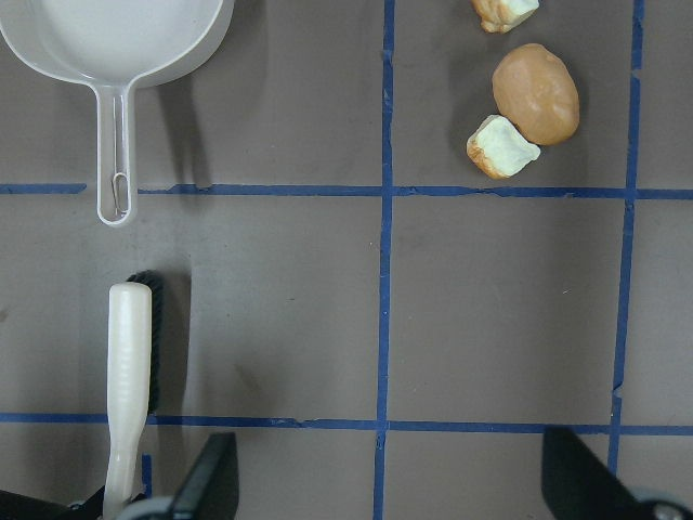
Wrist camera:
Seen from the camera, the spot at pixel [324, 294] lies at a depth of 0.507 m.
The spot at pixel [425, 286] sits 0.503 m from the camera.
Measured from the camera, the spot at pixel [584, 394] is 0.507 m away.
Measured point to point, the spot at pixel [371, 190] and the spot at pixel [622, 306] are 0.273 m apart.
